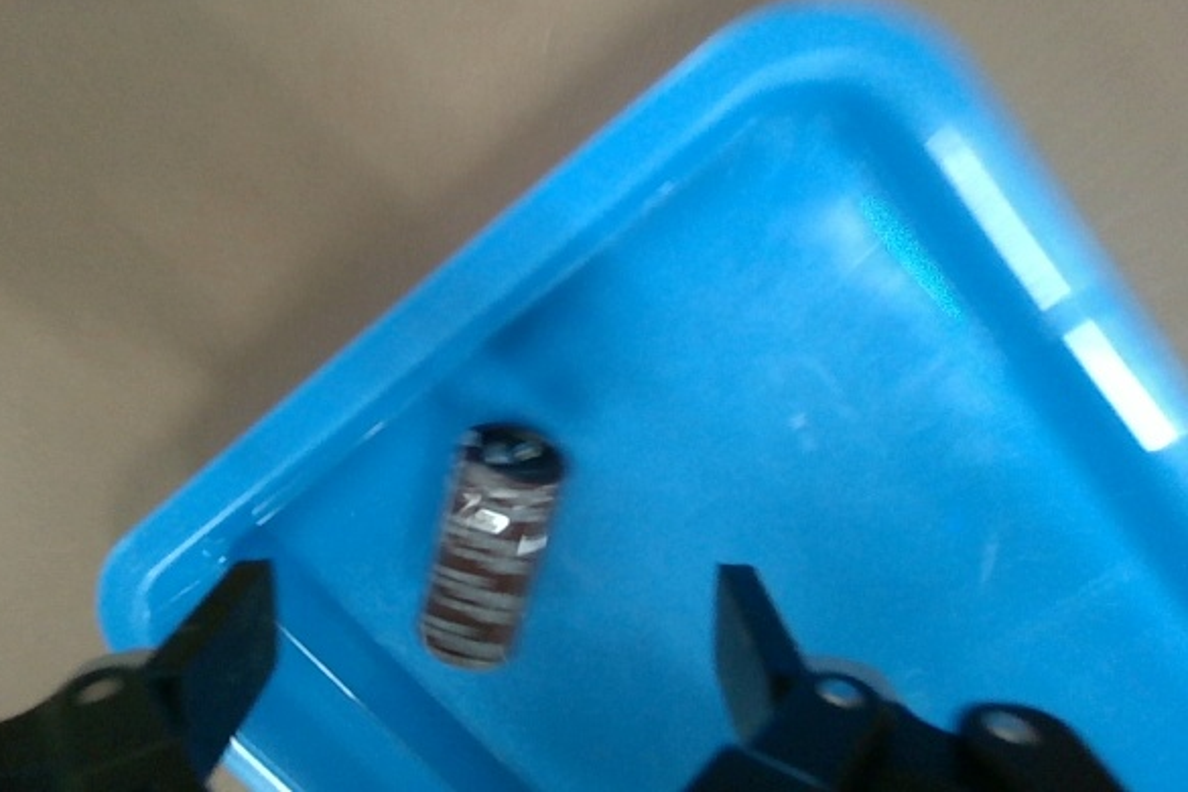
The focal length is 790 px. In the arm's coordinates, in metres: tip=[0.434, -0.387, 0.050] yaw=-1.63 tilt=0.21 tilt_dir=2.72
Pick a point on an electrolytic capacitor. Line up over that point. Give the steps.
Electrolytic capacitor: pixel (492, 545)
Where the gripper would land: (515, 513)
Gap right in the picture ≈ -0.005 m
Gap up in the picture ≈ -0.009 m
Picture right, in the arm's axes = (cos(yaw), sin(yaw)) = (cos(-1.63), sin(-1.63)) = (-0.059, -0.998)
Picture up, in the arm's axes = (-sin(yaw), cos(yaw)) = (0.998, -0.059)
Move = gap right · picture right + gap up · picture up = -0.005 · (-0.059, -0.998) + (-0.009) · (0.998, -0.059) = (-0.009, 0.006) m
Goal = tip + move = (0.434, -0.387) + (-0.009, 0.006) = (0.425, -0.381) m
Length of the move = √((-0.009)² + 0.006²) = 0.011 m
Lined up already (within 0.02 m)? 0.011 < 0.02, so yes
